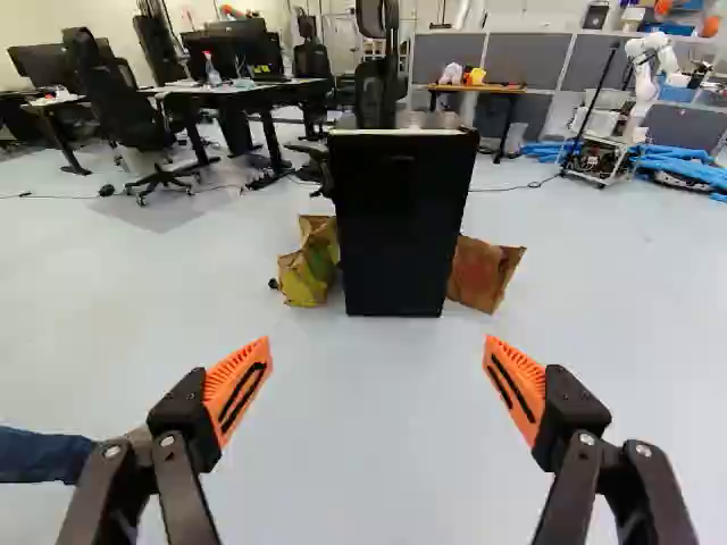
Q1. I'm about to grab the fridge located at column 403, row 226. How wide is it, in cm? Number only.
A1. 45.0

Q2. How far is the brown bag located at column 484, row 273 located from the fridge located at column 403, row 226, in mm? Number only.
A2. 543

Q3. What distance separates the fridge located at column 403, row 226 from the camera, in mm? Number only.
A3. 1008

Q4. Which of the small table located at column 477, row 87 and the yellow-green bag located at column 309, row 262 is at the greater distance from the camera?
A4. small table

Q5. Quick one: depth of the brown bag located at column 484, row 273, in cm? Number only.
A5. 131.0

